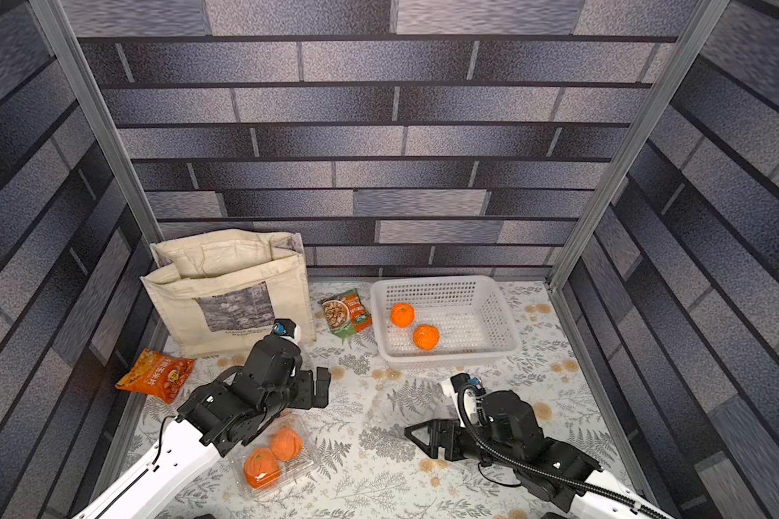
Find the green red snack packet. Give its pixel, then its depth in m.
(346, 315), 1.136 m
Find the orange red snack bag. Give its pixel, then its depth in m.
(159, 375), 0.970 m
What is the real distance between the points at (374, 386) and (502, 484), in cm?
40.1
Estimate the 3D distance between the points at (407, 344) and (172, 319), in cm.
60.2
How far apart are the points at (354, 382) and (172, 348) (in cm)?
49.7
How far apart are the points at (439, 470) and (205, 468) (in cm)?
55.9
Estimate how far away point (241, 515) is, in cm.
81.3
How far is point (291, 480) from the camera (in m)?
0.857
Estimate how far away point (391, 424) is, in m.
0.936
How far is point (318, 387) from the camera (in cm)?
66.4
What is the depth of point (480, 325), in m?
1.116
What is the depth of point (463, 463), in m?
0.876
